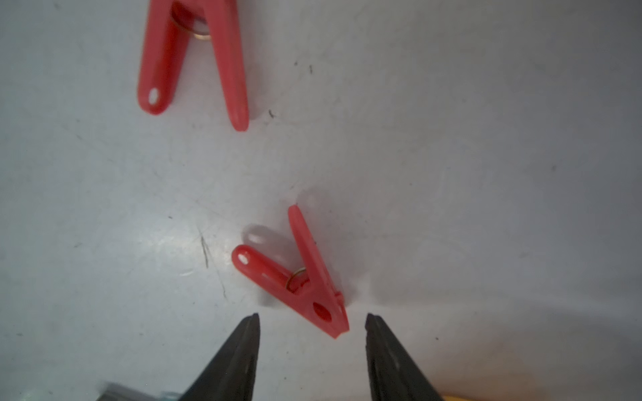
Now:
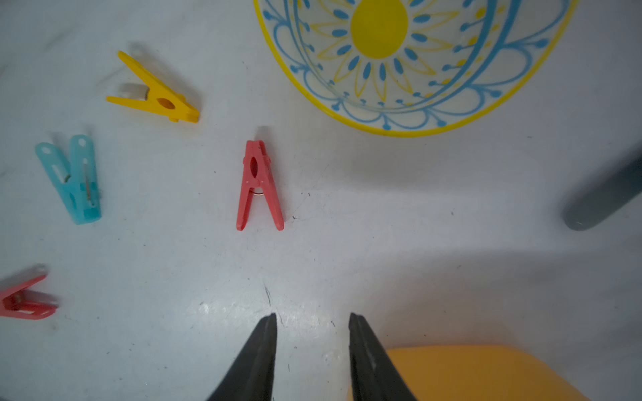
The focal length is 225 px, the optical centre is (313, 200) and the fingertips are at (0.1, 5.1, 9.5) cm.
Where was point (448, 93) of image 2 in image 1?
out of view
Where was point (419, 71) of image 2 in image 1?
out of view
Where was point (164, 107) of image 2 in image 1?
out of view
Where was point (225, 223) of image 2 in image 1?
[122, 94]
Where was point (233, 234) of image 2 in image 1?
[140, 121]
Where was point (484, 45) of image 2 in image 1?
out of view
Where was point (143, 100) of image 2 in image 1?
out of view
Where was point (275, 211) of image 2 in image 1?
[235, 86]
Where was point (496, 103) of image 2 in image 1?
out of view
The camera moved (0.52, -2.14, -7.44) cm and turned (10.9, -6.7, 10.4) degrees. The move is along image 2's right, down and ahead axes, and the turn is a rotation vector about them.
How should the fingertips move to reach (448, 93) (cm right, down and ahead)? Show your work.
Match in image 1: out of view, so can't triangulate
Depth ≈ 11.0 cm
Right of the camera ≈ 6.6 cm
Down from the camera ≈ -4.9 cm
From the fingertips = (right, down, depth) − fingertips = (6.6, -4.9, 11.0) − (0.1, 5.1, 9.5) = (6.5, -10.0, 1.5) cm
Between the fingers? no
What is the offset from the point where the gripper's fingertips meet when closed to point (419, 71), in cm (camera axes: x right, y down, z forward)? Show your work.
Match in image 1: out of view, so can't triangulate
Depth ≈ 12.9 cm
Right of the camera ≈ 6.1 cm
Down from the camera ≈ -7.0 cm
From the fingertips = (right, down, depth) − fingertips = (6.1, -7.0, 12.9) − (0.1, 5.1, 9.5) = (6.0, -12.1, 3.4) cm
Between the fingers? no
